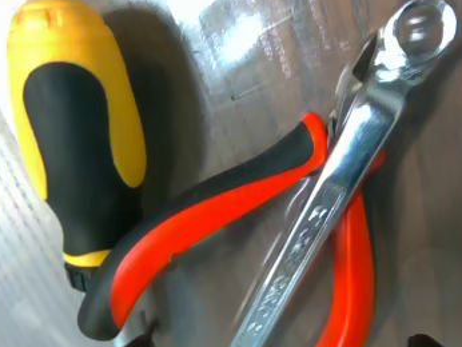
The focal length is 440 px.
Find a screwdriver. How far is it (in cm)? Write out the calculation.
Pixel: (78, 124)
Endpoints: (23, 155), (140, 122)
Span in pixels = sqrt((140 - 23)**2 + (155 - 122)**2) = 122 px
Actual span ~ 3.0 cm
Depth = focal length * actual span / span in pixels = 440 * 3.0 / 122 = 10.8 cm
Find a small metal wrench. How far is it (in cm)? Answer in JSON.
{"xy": [407, 47], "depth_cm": 10.7}
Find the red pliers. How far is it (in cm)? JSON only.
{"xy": [245, 187], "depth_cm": 10.7}
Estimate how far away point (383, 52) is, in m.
0.106
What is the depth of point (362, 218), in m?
0.124
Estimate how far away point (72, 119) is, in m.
0.102
